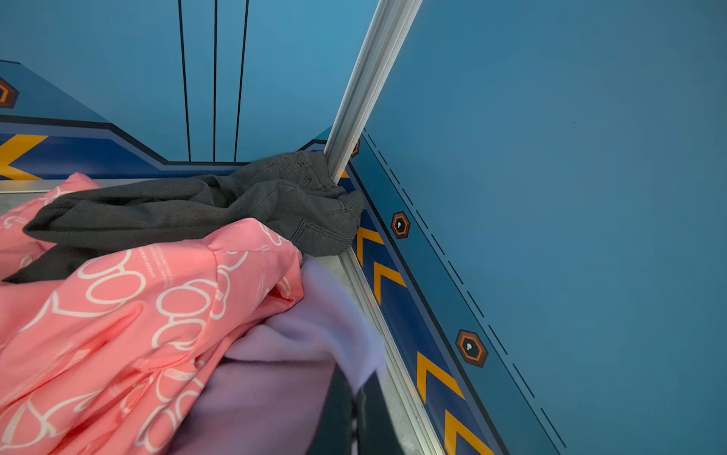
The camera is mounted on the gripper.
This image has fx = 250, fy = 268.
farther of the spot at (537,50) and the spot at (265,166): The spot at (265,166)
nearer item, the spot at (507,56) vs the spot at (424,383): The spot at (507,56)
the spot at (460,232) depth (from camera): 35.0 centimeters
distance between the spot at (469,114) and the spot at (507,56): 6.5 centimeters
